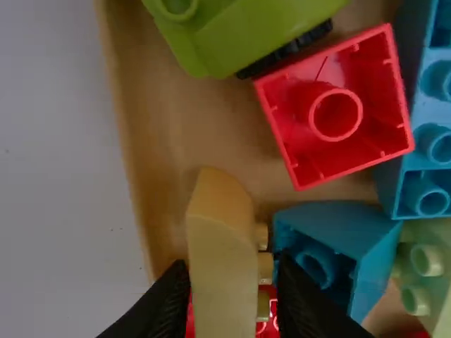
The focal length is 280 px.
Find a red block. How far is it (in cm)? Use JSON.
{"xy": [335, 105], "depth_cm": 7.8}
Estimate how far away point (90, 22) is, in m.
0.092
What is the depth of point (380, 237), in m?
0.083
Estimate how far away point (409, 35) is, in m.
0.074
